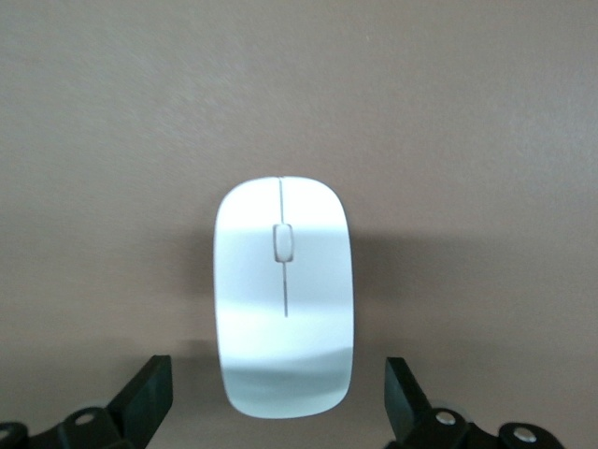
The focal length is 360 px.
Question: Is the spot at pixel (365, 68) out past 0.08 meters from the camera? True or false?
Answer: true

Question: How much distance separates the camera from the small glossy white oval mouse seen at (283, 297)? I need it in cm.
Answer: 14.8 centimeters

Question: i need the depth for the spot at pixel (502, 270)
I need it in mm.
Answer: 181 millimeters

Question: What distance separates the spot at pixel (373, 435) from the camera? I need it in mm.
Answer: 188 millimeters

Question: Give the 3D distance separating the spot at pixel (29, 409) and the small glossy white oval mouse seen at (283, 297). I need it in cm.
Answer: 13.8 centimeters

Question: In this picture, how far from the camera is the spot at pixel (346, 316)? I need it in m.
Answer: 0.152 meters

